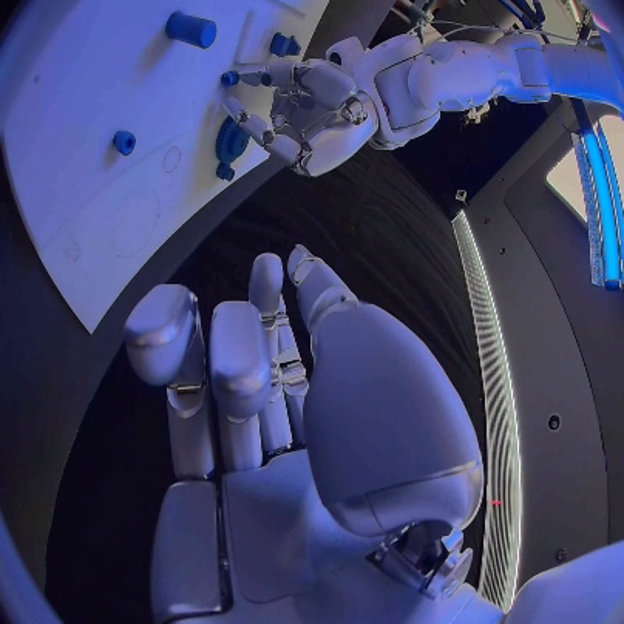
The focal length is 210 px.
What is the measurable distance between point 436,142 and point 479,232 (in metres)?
1.21

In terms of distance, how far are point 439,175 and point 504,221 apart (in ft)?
3.64

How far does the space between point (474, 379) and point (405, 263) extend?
0.79m

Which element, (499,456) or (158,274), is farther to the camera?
(499,456)

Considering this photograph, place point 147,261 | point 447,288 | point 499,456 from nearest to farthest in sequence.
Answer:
point 147,261 < point 499,456 < point 447,288

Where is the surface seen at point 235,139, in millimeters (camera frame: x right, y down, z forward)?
(-100, -177, 225)

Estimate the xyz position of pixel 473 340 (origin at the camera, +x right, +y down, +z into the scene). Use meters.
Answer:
(1.240, 0.164, 1.288)

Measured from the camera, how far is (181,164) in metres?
0.18

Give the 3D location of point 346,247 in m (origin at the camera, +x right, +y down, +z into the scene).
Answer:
(0.173, -0.261, 1.022)

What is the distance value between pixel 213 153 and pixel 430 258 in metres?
1.66

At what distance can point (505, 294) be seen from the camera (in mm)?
1258

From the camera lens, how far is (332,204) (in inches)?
45.24

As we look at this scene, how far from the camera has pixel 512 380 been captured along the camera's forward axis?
0.93 meters

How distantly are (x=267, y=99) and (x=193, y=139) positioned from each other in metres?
0.14

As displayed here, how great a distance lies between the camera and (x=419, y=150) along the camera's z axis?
2314 millimetres

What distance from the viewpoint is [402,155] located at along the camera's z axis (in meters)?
2.38

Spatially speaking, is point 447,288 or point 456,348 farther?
point 447,288

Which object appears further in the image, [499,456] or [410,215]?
[410,215]

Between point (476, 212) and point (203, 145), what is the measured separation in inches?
123.20

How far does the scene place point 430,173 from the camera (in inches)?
93.27

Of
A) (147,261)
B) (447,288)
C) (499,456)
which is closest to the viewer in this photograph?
(147,261)

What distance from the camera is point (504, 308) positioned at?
4.018 feet

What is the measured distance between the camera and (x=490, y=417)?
923 millimetres
